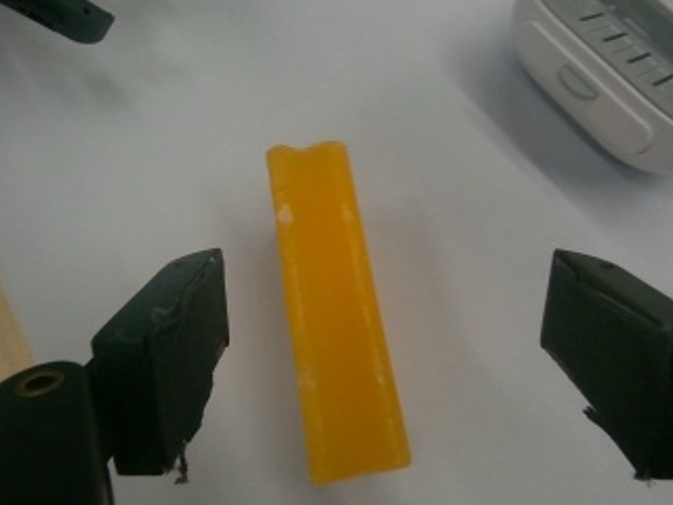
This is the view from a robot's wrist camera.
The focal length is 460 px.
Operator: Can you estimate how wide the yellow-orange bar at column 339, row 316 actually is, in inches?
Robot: It measures about 1.2 in.
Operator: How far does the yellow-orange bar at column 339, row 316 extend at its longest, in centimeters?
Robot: I'd put the yellow-orange bar at column 339, row 316 at 10.8 cm.
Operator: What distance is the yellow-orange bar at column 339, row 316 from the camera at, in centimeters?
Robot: Depth: 14.6 cm.
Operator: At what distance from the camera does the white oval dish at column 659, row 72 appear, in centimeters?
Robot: About 23.0 cm from the camera.
